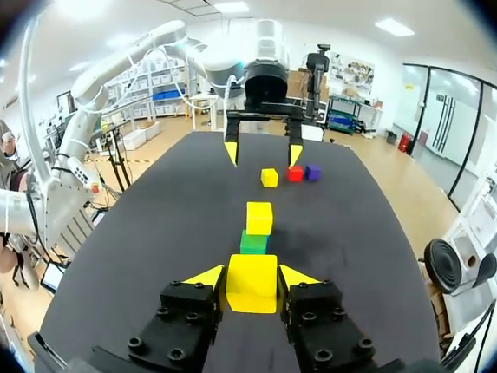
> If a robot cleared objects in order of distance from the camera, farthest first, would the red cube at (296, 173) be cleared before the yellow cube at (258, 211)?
Yes.
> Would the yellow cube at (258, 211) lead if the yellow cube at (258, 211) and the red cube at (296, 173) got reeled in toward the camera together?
Yes.
